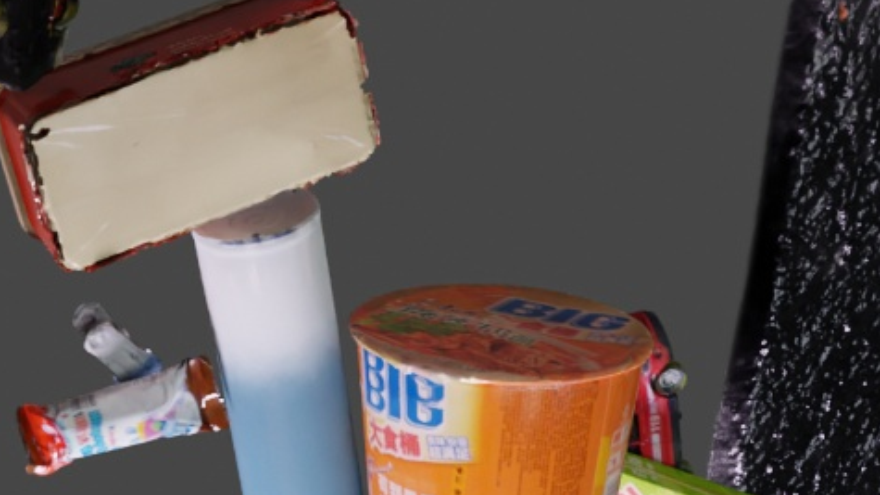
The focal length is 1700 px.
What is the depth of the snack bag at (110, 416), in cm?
84.2
